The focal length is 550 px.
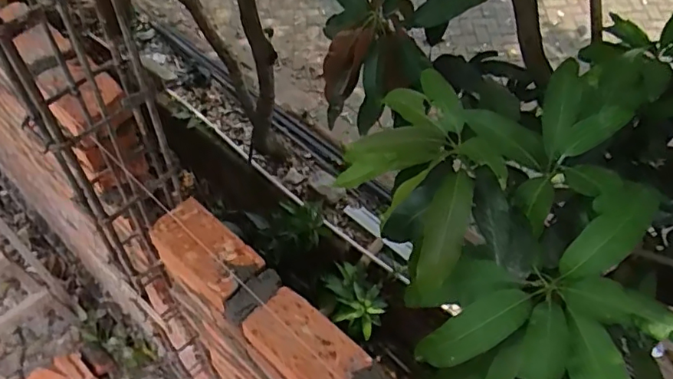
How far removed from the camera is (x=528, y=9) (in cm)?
137.5

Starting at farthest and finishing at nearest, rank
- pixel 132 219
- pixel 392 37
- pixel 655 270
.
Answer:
pixel 655 270 → pixel 392 37 → pixel 132 219

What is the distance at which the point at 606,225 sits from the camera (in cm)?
70.5

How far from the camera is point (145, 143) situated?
79.5 centimetres

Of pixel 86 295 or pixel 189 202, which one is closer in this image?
pixel 189 202

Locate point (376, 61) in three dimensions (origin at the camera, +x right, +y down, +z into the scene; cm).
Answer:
(8.6, -27.1, 117.6)

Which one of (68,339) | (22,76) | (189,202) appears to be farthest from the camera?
(68,339)

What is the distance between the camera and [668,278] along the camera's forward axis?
4.734ft

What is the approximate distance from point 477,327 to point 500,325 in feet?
0.101

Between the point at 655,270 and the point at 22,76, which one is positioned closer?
the point at 22,76

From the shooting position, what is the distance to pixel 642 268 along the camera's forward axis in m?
1.465

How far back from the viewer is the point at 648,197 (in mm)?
714

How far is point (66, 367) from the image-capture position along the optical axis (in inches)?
94.44

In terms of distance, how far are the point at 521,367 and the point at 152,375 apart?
213.6cm

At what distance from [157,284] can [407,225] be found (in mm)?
581

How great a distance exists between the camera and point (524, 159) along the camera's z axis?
78.9 centimetres

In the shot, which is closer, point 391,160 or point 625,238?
point 625,238

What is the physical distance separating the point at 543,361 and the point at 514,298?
0.089m

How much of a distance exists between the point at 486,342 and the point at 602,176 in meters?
0.273

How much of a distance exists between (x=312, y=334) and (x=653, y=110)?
3.813 feet

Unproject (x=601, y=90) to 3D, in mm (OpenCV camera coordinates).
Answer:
(391, -145, 815)

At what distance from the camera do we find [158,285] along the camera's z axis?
1.147 metres

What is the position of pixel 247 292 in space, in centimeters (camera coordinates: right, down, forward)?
(-11.7, 13.5, 72.2)
